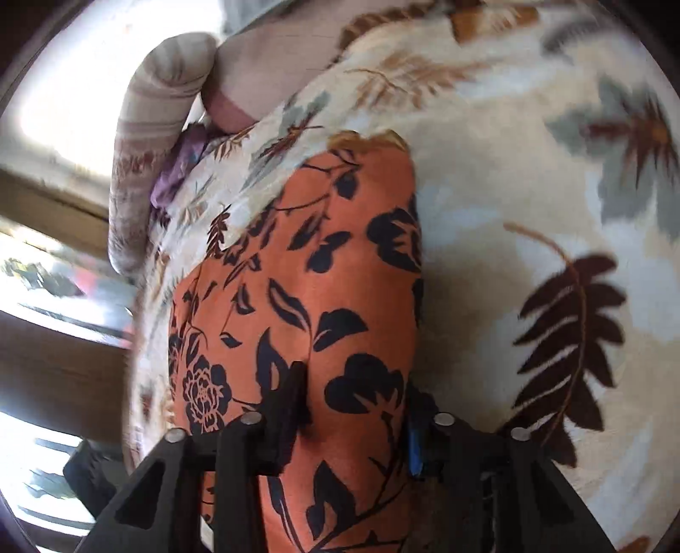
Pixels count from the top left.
1. how far apart the garment located at (332, 272) and the spot at (140, 230)
Approximately 74.0 cm.
2. the depth at the garment located at (332, 272)?
10.9 cm, roughly.
3. Which is at less depth: the spot at (521, 424) or the spot at (140, 230)?
The spot at (521, 424) is the nearer one.
4. the camera and the spot at (507, 194) more than 6 cm apart?
yes
5. Compare the depth of the spot at (488, 228) and the spot at (261, 202). Which is farther?
My answer is the spot at (261, 202).
